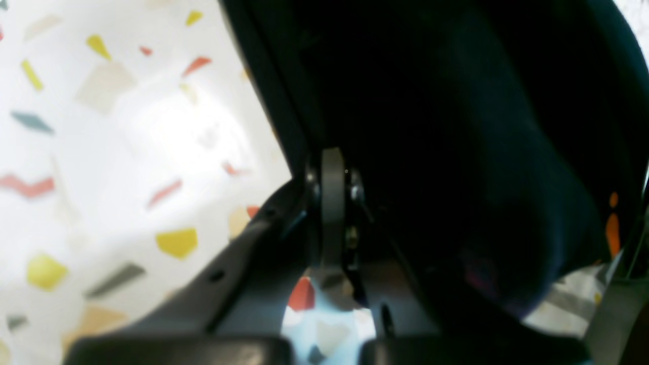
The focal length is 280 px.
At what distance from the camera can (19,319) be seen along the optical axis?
0.081 meters

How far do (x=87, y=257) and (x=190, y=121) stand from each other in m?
0.057

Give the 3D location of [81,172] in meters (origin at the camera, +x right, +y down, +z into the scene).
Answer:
(-0.081, -0.004, 0.089)

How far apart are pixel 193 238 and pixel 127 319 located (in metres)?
0.032

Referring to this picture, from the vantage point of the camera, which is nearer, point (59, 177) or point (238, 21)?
point (59, 177)

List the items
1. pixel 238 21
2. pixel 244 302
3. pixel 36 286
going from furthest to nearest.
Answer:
1. pixel 238 21
2. pixel 36 286
3. pixel 244 302

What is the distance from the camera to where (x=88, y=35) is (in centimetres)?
9.2

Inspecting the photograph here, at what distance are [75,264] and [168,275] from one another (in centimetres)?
2.7

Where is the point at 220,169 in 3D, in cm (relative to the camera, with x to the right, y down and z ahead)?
(-4.2, -0.6, 10.6)

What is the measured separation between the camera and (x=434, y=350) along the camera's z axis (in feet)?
0.126

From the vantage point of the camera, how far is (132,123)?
9.7 cm

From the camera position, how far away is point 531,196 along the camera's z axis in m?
0.165

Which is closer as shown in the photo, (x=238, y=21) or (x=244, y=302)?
(x=244, y=302)

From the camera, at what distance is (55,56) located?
0.087 meters

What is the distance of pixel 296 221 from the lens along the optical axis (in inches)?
3.40

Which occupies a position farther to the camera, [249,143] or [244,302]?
[249,143]

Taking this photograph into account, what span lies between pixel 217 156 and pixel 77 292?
0.062m

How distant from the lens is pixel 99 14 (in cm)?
9.3

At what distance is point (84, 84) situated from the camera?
0.091m

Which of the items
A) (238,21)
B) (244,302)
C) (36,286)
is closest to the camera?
(244,302)

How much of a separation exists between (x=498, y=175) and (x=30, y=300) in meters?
0.212

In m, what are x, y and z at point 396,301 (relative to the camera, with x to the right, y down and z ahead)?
(0.017, 0.029, 0.070)

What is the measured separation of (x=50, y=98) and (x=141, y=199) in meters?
0.041
